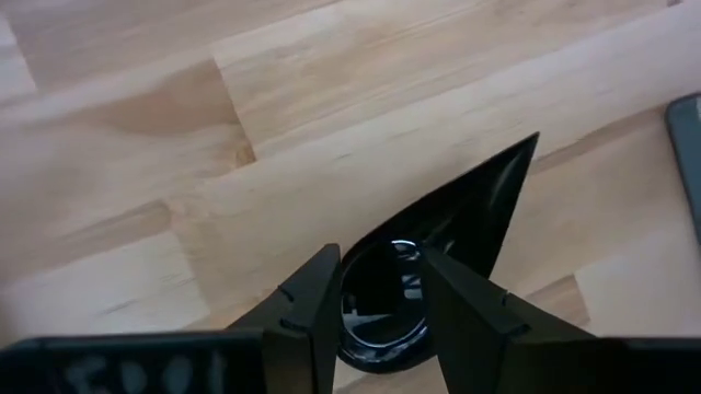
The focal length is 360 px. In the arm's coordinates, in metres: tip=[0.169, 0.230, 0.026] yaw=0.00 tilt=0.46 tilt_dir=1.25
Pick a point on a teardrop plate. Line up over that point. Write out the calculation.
Teardrop plate: at (479, 216)
Where the gripper would land: (377, 258)
Offset right in the image ≈ 0.033 m
Offset up in the image ≈ 0.015 m
Image right, in the arm's axes = (cos(yaw), sin(yaw)) = (cos(0.00), sin(0.00)) = (1.000, 0.000)
Image up, in the arm's axes = (-sin(yaw), cos(yaw)) = (0.000, 1.000)
Move = offset right * image right + offset up * image up = 0.033 * (1.000, 0.000) + 0.015 * (0.000, 1.000) = (0.033, 0.015) m
Goal = tip + move = (0.169, 0.230) + (0.033, 0.015) = (0.202, 0.245) m
Length of the move = sqrt(0.033^2 + 0.015^2) = 0.036 m
Lined up already (within 0.02 m)? 0.036 >= 0.02, so no
